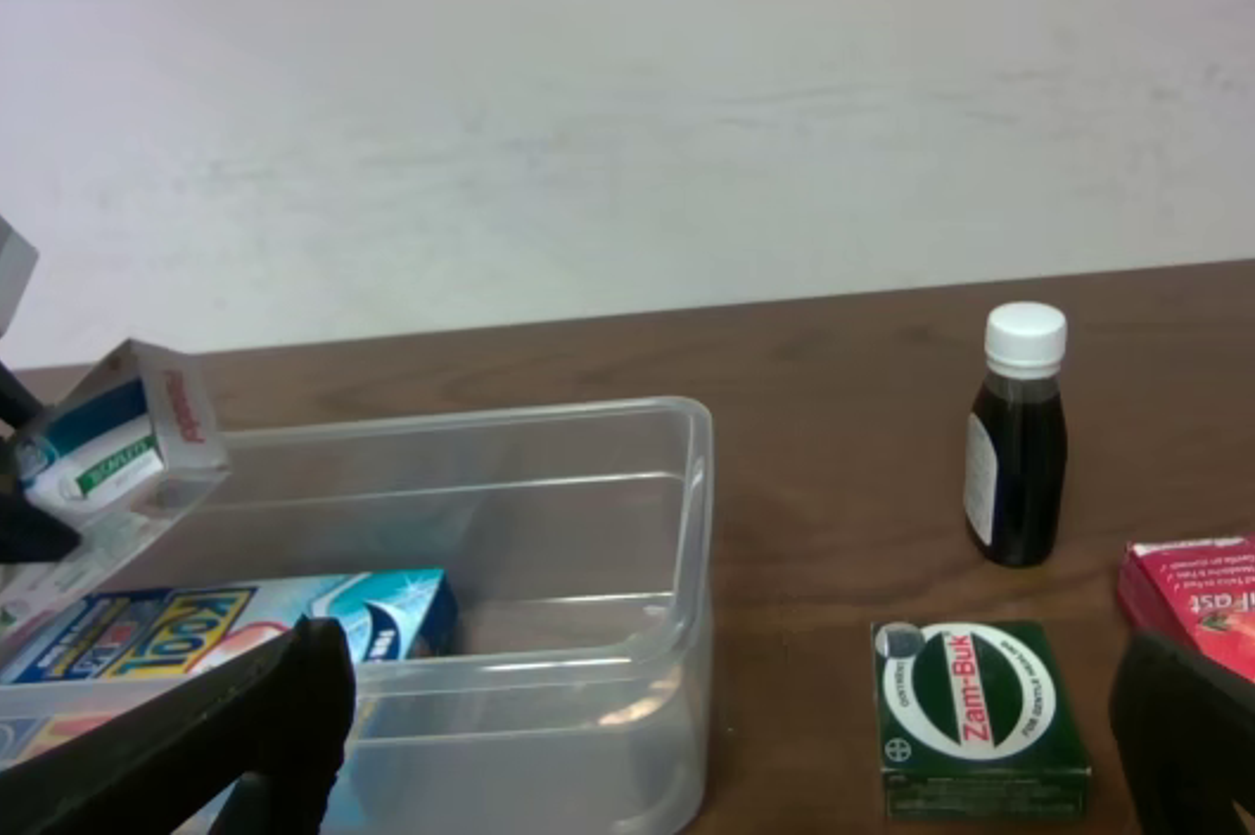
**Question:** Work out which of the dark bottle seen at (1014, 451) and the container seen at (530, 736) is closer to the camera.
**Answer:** In the depth comparison of the dark bottle seen at (1014, 451) and the container seen at (530, 736), the closer one is the container.

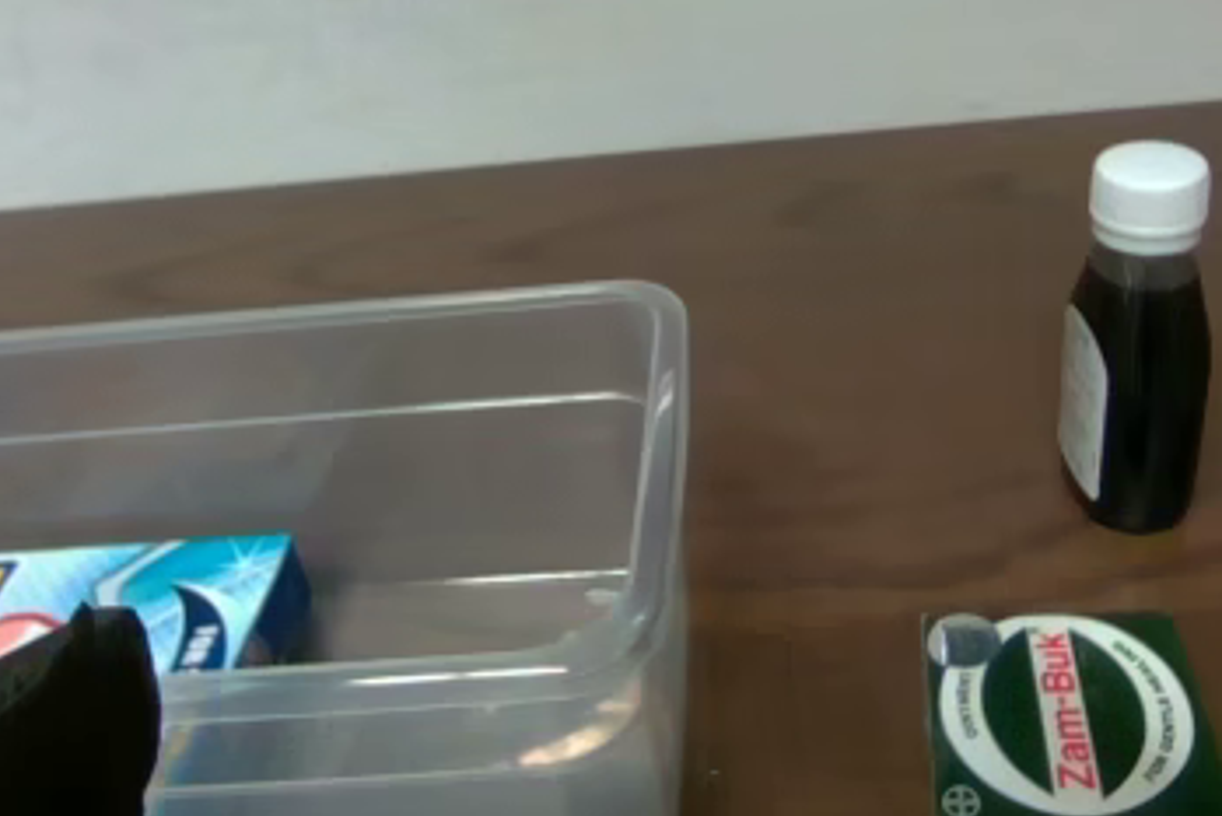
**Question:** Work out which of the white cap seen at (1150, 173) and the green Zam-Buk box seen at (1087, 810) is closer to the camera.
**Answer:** In the depth comparison of the white cap seen at (1150, 173) and the green Zam-Buk box seen at (1087, 810), the closer one is the green Zam-Buk box.

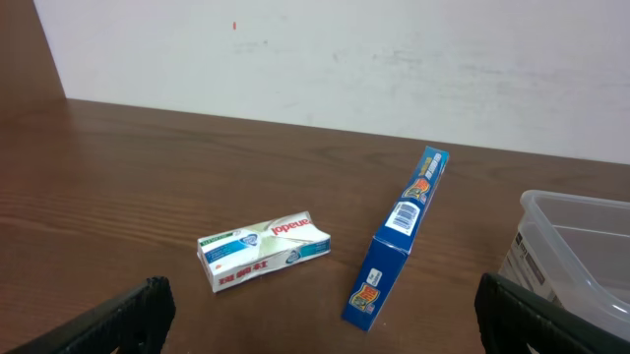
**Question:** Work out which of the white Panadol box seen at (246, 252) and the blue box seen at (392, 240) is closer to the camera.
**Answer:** In the depth comparison of the white Panadol box seen at (246, 252) and the blue box seen at (392, 240), the closer one is the blue box.

